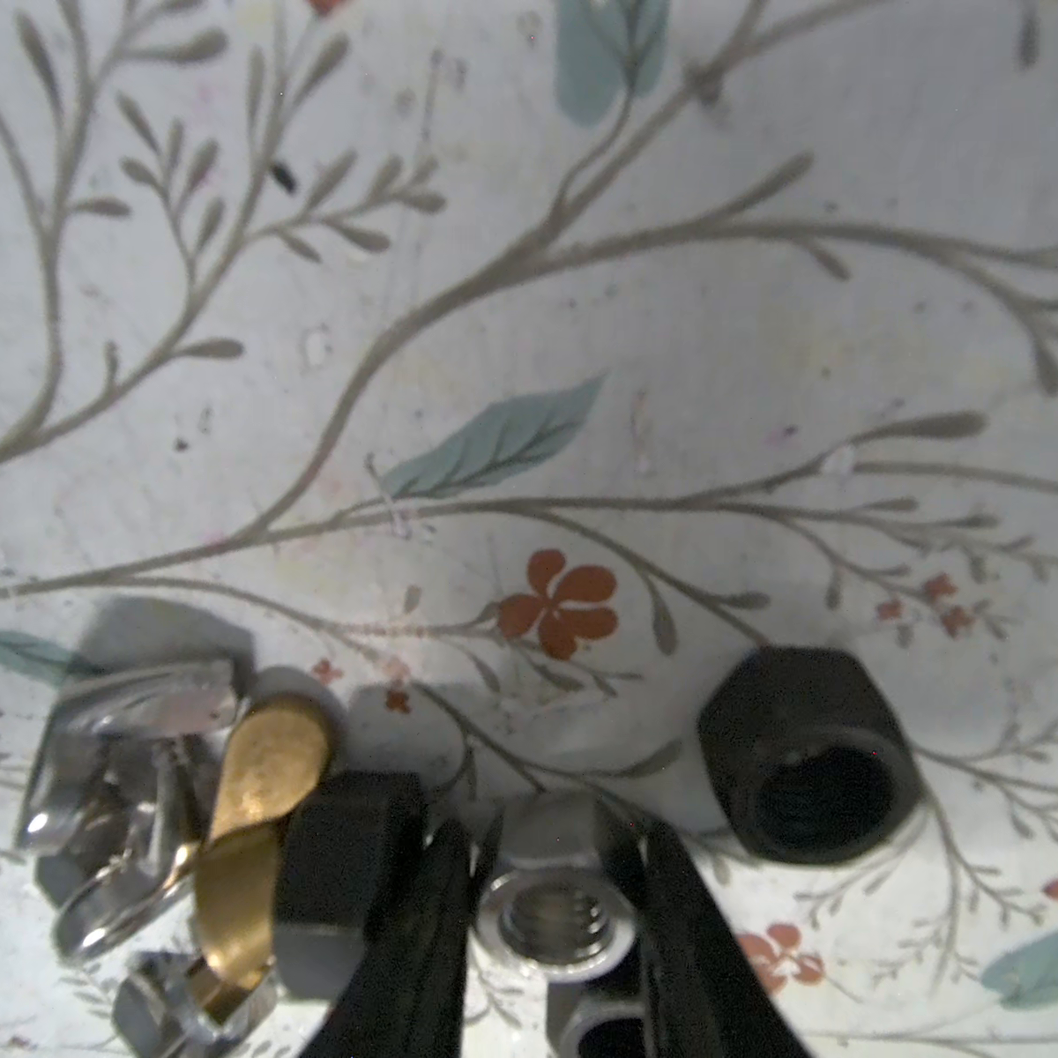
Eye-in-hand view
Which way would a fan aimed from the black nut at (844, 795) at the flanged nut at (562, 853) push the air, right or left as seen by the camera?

left

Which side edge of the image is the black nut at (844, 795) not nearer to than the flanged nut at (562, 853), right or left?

left

